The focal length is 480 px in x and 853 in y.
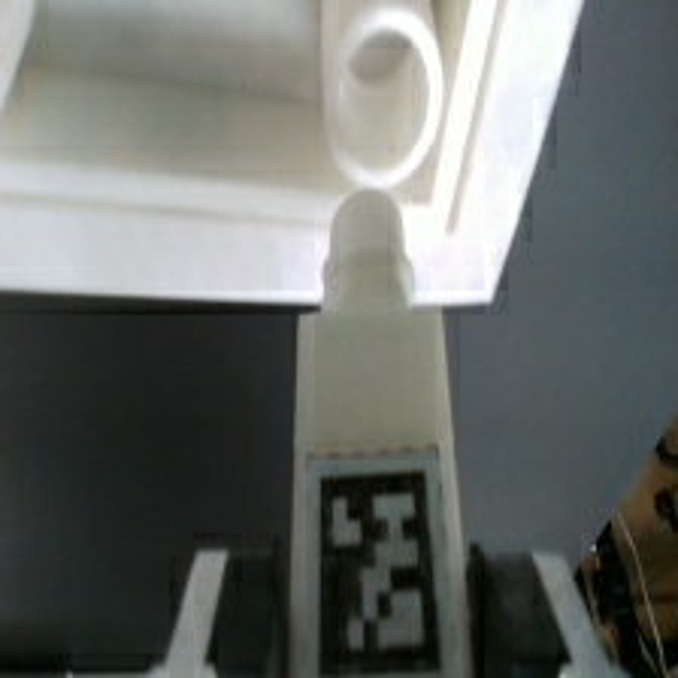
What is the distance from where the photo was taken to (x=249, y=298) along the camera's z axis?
0.161 metres

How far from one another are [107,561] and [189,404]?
4.36 inches

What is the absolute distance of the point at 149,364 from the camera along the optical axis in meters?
0.217

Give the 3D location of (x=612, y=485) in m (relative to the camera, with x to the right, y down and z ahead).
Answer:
(0.165, 0.053, 0.295)

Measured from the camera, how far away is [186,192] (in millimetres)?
141

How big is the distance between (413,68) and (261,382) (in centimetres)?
11.7

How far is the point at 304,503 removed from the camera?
0.078 m

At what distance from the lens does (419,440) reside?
81 millimetres

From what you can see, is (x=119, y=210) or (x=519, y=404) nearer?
(x=119, y=210)

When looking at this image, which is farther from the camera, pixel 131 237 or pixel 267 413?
pixel 267 413

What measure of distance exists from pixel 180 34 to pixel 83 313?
92 millimetres

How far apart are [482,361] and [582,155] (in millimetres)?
71

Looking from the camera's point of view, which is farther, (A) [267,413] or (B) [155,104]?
(A) [267,413]

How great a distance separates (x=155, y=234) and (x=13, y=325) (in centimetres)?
9.7

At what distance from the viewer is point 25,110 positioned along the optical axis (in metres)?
0.140

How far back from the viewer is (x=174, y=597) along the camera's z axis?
1.058ft

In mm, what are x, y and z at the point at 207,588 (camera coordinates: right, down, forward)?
(-21, 22, 74)

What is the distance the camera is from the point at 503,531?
1.021ft

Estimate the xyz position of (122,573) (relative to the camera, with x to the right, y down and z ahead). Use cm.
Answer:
(-13.9, 8.5, 30.2)

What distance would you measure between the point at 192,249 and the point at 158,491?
140mm

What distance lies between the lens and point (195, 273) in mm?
155
